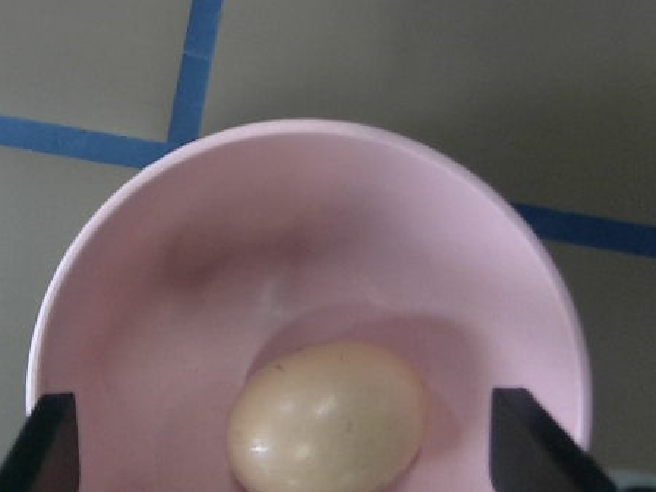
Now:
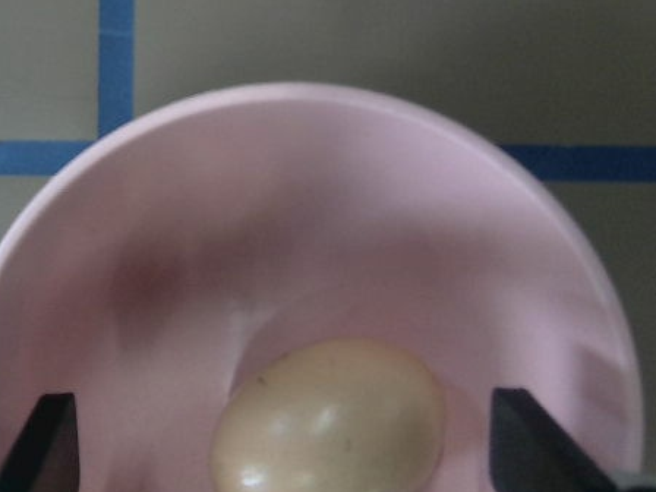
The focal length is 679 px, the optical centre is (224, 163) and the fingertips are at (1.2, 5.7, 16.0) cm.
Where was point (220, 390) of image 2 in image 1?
[240, 369]
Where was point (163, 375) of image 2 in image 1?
[195, 348]
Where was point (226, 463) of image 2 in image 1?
[240, 431]
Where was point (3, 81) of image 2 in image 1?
[95, 80]
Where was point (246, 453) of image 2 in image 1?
[259, 424]
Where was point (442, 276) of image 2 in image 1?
[444, 302]
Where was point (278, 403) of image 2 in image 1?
[291, 386]
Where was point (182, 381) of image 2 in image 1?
[210, 356]
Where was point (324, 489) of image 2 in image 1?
[323, 461]
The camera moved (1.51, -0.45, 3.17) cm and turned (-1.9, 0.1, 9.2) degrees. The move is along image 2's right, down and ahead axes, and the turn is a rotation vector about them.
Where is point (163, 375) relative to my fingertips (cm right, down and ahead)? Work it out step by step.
Match in image 1: (195, 348)
Lens distortion: small
With the camera's turn undone = (195, 348) rotated by (1.9, -0.1, -9.2) degrees = (222, 326)
Shift in x = 222 - 163 = 59 px
Pixels from centre = 222 - 224 = -2 px
Depth = (focal length * move right - pixels from centre * move ahead) / shift = (679 * 1.51 - (-2) * 3.17) / 59 = (1025.29 - (-6.34)) / 59 = 1031.63 / 59 = 17.5 cm
Right of the camera = (x - centre x) * depth / focal length = (163 - 224) * 17.5 / 679 = -1.6 cm
Down from the camera = (y - centre y) * depth / focal length = (375 - 163) * 17.5 / 679 = 5.5 cm
From the fingertips = (right, down, depth) - fingertips = (-1.6, 5.5, 17.5) - (1.2, 5.7, 16.0) = (-2.8, -0.2, 1.5) cm
Would the fingertips close on that exact spot? no
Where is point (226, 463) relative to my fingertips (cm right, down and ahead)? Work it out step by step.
Match in image 1: (240, 431)
Lens distortion: small
With the camera's turn undone = (240, 431) rotated by (1.9, -0.1, -9.2) degrees = (279, 400)
Shift in y = 400 - 463 = -63 px
Pixels from centre = 400 - 163 = 237 px
Depth = (focal length * move down - pixels from centre * move ahead) / shift = (679 * (-0.45) - 237 * 3.17) / (-63) = (-305.55 - 751.29) / (-63) = -1056.84 / (-63) = 16.8 cm
Right of the camera = (x - centre x) * depth / focal length = (226 - 224) * 16.8 / 679 = 0.0 cm
Down from the camera = (y - centre y) * depth / focal length = (463 - 163) * 16.8 / 679 = 7.4 cm
From the fingertips = (right, down, depth) - fingertips = (0.0, 7.4, 16.8) - (1.2, 5.7, 16.0) = (-1.2, 1.7, 0.8) cm
Would the fingertips close on that exact spot? maybe
